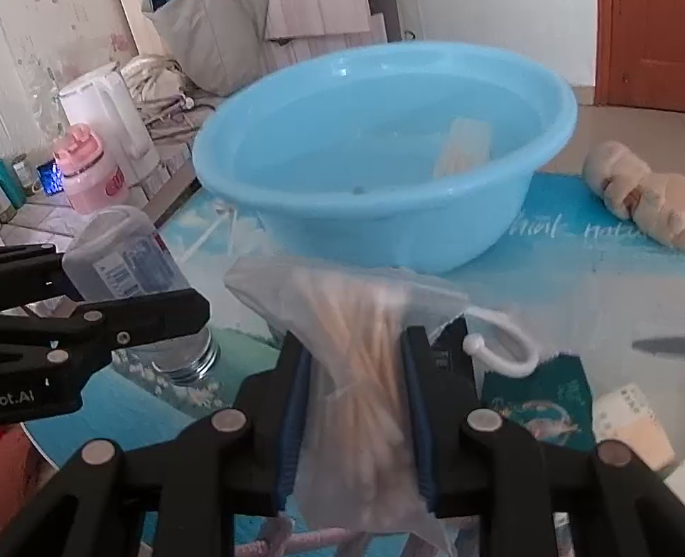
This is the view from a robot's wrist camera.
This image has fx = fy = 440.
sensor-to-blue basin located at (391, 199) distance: 18 cm
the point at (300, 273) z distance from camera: 14 cm
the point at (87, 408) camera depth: 24 cm
